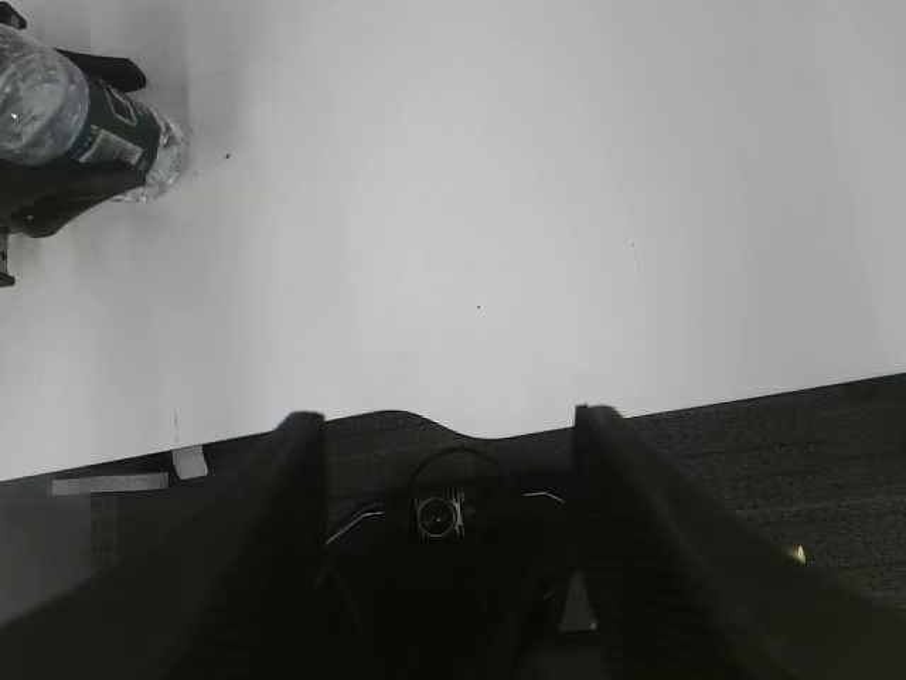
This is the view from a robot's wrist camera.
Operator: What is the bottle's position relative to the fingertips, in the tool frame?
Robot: left: 17.0 cm, then up: 2.4 cm, then forward: 22.8 cm
